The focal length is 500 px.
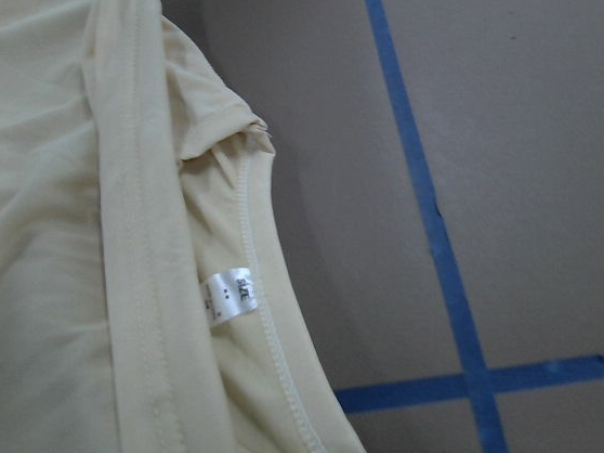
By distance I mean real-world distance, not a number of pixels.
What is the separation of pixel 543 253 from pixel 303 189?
4.61 inches

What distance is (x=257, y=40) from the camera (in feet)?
0.989

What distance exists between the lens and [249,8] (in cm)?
31.4

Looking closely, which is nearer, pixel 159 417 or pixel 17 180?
pixel 159 417

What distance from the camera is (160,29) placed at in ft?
0.864

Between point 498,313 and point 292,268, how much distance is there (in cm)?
9.3

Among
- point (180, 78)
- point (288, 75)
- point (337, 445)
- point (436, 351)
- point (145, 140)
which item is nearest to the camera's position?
point (337, 445)

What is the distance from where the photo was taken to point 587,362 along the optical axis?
20.4 cm

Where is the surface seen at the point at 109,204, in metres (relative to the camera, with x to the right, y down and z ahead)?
(-0.087, -0.010, 0.227)

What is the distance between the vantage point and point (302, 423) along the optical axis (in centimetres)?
18.4

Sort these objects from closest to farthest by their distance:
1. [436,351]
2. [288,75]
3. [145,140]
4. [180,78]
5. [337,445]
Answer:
1. [337,445]
2. [436,351]
3. [145,140]
4. [180,78]
5. [288,75]

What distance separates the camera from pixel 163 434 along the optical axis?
7.31 inches

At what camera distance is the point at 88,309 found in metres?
0.222

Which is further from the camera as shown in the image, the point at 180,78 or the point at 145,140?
the point at 180,78

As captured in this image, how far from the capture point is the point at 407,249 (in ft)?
0.768

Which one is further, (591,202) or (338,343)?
(591,202)

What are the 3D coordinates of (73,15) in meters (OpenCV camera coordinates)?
(-0.136, -0.125, 0.297)

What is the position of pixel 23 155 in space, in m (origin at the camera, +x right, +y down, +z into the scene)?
(-0.140, -0.036, 0.253)

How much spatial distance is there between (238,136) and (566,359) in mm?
180

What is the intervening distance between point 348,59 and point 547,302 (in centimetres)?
17.0

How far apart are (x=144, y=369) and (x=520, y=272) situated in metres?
0.166

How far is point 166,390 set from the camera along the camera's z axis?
19.2 cm

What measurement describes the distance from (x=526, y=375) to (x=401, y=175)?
0.354 feet
